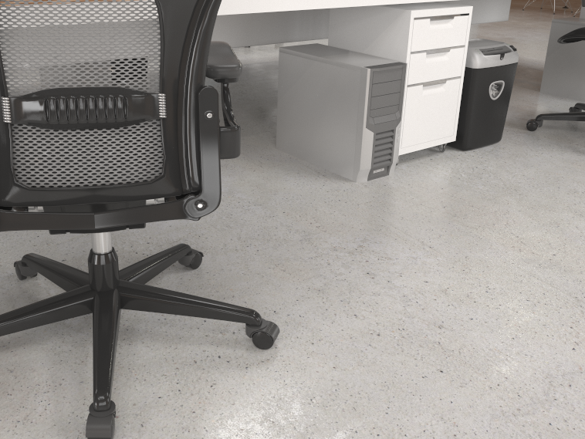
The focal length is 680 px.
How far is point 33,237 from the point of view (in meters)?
2.14

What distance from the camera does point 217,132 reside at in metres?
1.28

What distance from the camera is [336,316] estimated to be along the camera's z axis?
70.1 inches

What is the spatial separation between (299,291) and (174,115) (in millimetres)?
770

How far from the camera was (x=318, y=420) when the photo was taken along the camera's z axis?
142 cm

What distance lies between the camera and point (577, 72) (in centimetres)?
411

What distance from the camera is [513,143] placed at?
3.28 meters

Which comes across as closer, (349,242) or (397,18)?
(349,242)

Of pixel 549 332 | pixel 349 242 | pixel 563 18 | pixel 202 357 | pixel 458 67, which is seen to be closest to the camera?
pixel 202 357

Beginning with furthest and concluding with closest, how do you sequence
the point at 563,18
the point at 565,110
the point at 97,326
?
the point at 563,18 > the point at 565,110 > the point at 97,326

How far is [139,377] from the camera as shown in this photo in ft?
4.98

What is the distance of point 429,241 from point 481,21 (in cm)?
263

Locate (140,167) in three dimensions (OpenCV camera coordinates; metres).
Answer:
(-0.31, -0.11, 1.39)

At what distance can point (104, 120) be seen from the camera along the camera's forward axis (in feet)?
3.97

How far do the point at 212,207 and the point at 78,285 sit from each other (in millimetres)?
530

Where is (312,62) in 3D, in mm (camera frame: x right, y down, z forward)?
(82, -634, 2731)

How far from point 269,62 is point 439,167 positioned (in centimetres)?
237

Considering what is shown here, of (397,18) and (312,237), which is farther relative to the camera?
(397,18)

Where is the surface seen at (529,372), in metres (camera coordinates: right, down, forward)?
(0.55, 0.35, 1.60)

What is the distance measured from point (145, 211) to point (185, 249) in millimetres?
664

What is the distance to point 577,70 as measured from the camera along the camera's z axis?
162 inches

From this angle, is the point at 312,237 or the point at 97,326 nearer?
the point at 97,326

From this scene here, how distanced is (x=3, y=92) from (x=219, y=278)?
91 cm
